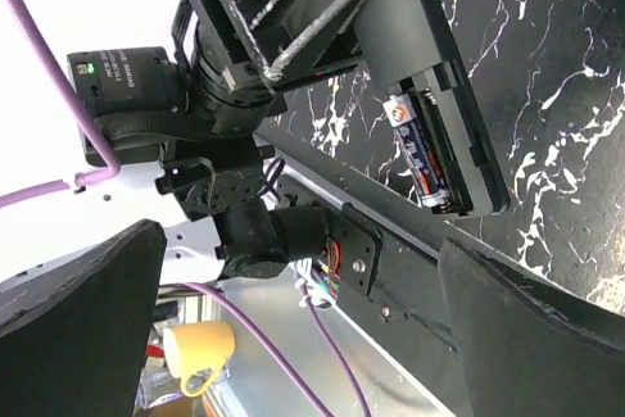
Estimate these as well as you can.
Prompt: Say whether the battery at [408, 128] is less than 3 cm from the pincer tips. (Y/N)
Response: N

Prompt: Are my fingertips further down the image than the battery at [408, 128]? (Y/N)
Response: Y

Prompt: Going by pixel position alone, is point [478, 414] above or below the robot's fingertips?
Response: below

